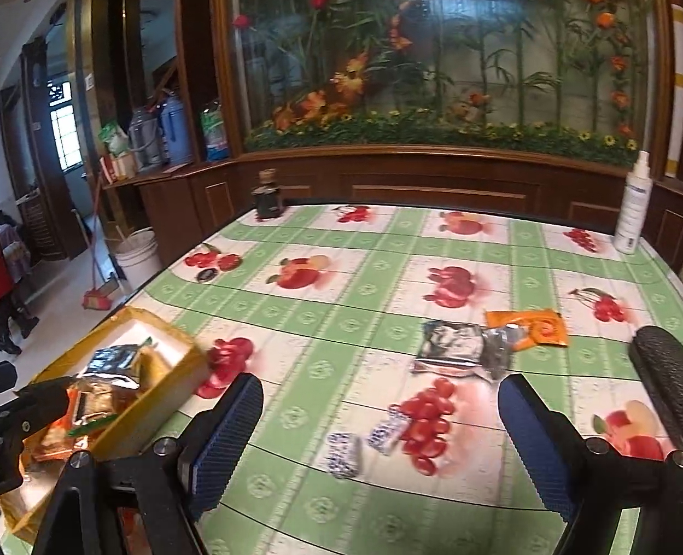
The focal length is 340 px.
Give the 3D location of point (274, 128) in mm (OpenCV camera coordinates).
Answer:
(-309, -660, 1377)

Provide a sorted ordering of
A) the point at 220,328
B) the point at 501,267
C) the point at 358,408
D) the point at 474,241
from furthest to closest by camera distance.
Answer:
1. the point at 474,241
2. the point at 501,267
3. the point at 220,328
4. the point at 358,408

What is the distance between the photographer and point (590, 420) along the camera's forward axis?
0.685ft

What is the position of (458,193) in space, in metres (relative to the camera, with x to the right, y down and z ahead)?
(0.438, -0.322, 1.194)

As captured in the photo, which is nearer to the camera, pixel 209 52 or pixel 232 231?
pixel 232 231

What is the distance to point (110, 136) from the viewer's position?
1.53 m

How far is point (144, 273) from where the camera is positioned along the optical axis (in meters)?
1.77

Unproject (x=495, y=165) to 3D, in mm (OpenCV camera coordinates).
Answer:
(549, -413, 1084)

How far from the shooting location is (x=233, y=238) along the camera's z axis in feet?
1.98

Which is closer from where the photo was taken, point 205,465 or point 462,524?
point 205,465

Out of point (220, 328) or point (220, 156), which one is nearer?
point (220, 328)

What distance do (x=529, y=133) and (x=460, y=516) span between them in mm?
1263

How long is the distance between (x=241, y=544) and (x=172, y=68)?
7.164 ft

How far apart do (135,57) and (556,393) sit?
103.02 inches

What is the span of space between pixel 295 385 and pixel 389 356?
0.310 ft

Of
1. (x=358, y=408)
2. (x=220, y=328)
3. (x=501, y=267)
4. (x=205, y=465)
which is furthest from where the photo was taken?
(x=501, y=267)

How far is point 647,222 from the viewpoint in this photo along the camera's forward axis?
0.90 m

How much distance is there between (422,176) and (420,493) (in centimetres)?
117.3

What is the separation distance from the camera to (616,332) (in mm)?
282

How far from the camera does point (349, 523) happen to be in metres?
0.18

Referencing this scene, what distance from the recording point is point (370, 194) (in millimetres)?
1322

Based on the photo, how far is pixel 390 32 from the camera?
39.04 inches

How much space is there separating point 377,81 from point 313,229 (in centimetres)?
87.1
